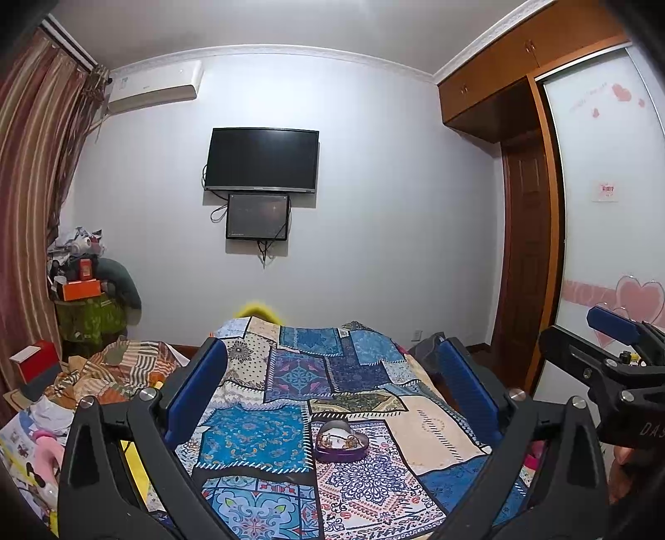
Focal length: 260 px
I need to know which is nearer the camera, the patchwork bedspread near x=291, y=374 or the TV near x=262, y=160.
Of the two, the patchwork bedspread near x=291, y=374 and the TV near x=262, y=160, the one nearest the camera is the patchwork bedspread.
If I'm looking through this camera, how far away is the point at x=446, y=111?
The point at x=446, y=111 is at a depth of 172 cm.
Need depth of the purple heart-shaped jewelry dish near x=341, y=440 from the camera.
The camera sees the purple heart-shaped jewelry dish near x=341, y=440 at a depth of 40 cm.
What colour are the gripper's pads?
Dark blue
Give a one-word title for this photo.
Bedroom
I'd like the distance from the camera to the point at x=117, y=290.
The point at x=117, y=290 lies at roughly 124 cm from the camera.
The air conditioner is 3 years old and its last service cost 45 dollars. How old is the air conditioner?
The air conditioner is 3 years old.
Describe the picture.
A gripper is held over a bed with a patchwork cover in a cluttered bedroom, facing a white wall with two dark screens and an air conditioner.
